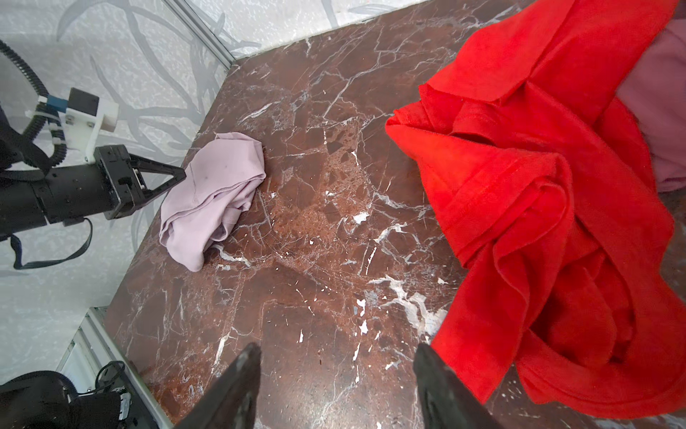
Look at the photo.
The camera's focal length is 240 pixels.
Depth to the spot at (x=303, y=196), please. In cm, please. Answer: 37.9 centimetres, roughly.
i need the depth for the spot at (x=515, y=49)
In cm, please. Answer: About 20.3 centimetres from the camera.
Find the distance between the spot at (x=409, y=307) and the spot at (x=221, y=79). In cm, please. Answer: Roughly 82.4 centimetres in a straight line.
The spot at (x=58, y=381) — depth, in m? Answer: 0.336 metres.
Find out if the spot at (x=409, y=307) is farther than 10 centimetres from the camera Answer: Yes.
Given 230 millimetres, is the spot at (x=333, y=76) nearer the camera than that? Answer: No.
